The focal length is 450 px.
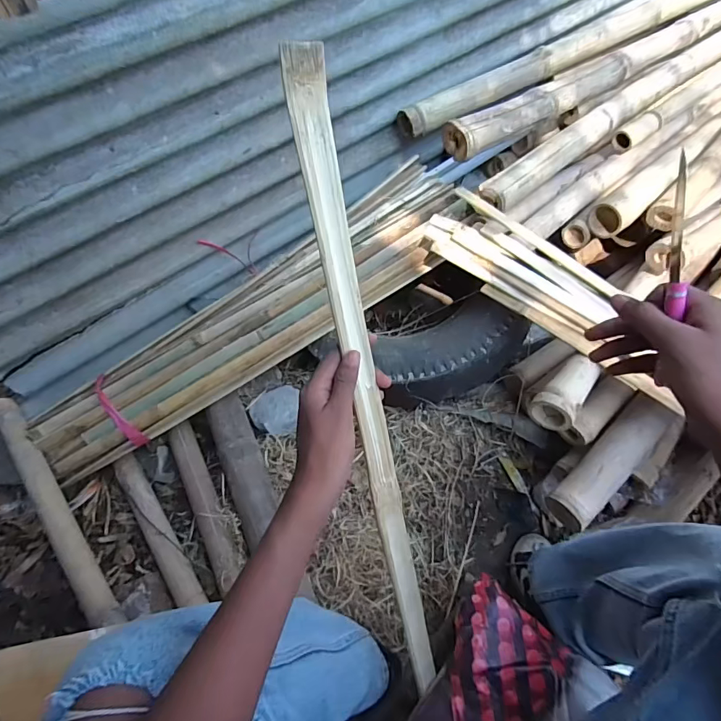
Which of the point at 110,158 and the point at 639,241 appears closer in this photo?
the point at 110,158

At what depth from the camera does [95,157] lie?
0.784 metres

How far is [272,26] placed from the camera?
0.822 meters

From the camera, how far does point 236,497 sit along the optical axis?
0.851m

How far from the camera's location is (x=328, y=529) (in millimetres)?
848

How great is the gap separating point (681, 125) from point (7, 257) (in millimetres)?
1439

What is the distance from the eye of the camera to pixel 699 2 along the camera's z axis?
1.279m

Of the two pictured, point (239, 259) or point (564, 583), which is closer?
point (564, 583)

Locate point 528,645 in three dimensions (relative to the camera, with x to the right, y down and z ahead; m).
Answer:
(0.201, 0.341, 0.536)

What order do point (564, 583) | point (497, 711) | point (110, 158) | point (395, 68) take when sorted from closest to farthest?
point (497, 711) < point (564, 583) < point (110, 158) < point (395, 68)

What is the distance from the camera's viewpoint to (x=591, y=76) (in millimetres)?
990

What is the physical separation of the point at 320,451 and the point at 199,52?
0.790m

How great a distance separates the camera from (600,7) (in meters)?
1.261

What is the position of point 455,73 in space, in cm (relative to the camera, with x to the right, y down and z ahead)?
(23.8, -71.6, 111.8)

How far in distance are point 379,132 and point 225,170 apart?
39.6 centimetres

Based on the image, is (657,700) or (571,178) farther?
(571,178)

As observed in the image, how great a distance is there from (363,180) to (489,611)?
100.9 centimetres

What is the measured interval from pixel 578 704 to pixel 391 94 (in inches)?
45.62

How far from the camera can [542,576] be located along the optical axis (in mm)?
649

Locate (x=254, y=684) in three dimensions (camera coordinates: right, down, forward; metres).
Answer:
(-0.074, 0.228, 0.315)

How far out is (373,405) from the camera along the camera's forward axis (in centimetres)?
42.1

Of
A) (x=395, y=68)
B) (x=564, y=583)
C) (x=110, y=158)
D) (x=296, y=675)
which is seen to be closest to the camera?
(x=296, y=675)

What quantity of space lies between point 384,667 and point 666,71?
1.437m
